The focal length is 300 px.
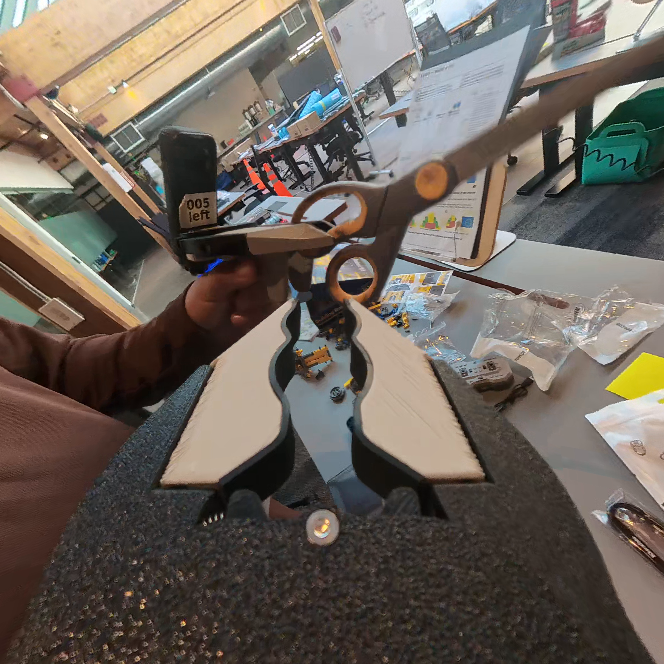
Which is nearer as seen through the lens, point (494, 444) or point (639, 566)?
point (494, 444)

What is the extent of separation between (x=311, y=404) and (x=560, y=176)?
2.34 meters

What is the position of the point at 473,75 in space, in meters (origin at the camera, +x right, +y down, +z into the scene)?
(0.307, -0.561, 0.675)

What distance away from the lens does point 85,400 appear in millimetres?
370

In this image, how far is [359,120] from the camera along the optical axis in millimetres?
3247

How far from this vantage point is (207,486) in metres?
0.06

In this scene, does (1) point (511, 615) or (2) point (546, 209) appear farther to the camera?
(2) point (546, 209)

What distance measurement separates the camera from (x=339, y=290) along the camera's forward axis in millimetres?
217

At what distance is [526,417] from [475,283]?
37.8 cm

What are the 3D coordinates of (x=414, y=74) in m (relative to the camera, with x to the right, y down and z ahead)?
(1.300, -4.084, 4.890)

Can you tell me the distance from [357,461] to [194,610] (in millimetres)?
44

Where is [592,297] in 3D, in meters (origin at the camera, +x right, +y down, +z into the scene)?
(0.460, -0.061, 0.551)

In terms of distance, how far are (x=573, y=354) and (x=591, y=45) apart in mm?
1764

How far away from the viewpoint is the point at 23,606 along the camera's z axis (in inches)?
6.65

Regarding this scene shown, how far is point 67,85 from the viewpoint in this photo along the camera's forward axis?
4.82 meters

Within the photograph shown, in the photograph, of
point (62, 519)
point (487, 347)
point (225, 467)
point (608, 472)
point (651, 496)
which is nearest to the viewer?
point (225, 467)

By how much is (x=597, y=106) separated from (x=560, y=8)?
4.567ft

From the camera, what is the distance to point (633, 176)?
5.395 feet

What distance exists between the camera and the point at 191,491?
6.0 centimetres

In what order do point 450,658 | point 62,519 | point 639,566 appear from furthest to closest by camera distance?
point 639,566 → point 62,519 → point 450,658

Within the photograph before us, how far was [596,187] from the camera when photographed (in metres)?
1.81

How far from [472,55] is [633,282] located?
58.3 cm

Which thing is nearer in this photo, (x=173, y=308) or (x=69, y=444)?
(x=69, y=444)
